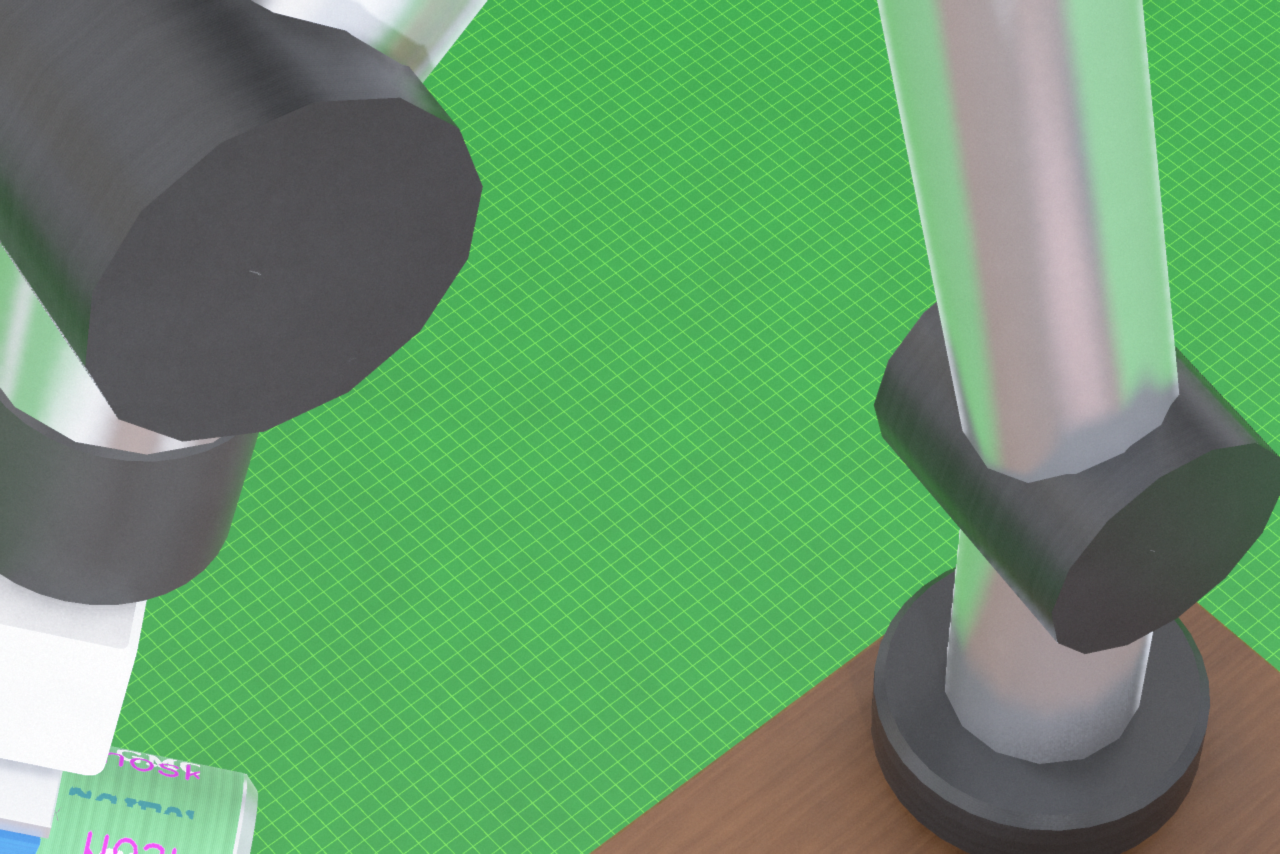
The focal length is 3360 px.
Query: Work out which of the surface at (869, 634) and the surface at (1035, 610) is closer to the camera.
Result: The surface at (1035, 610) sits closer.
Query: Which is at less depth: the surface at (1223, 385) or the surface at (1066, 379)?
Result: The surface at (1066, 379) is closer to the camera.
Query: For this image, determine the depth of the surface at (1201, 143). Answer in meters.
Result: Its depth is about 2.49 m.
Query: how much farther is the surface at (571, 1) compared to the surface at (1140, 85)
Answer in meters.
Result: Just about 1.64 m.
